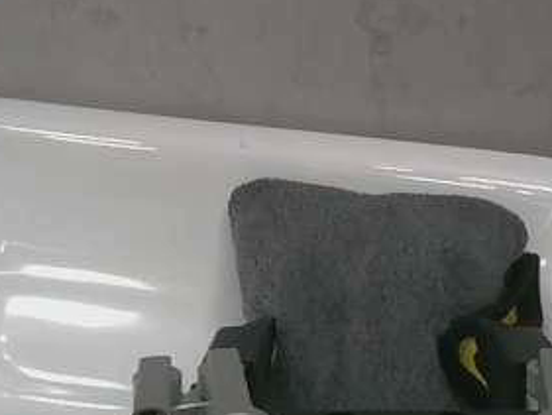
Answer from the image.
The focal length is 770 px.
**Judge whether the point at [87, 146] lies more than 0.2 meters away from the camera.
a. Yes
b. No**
a

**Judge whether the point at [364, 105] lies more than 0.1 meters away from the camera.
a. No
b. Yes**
b

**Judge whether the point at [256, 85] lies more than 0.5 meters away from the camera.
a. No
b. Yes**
a

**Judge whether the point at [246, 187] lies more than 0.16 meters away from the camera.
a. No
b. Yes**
b

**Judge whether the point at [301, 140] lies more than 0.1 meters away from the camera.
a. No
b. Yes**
b

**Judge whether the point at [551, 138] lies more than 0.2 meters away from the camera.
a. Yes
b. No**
a

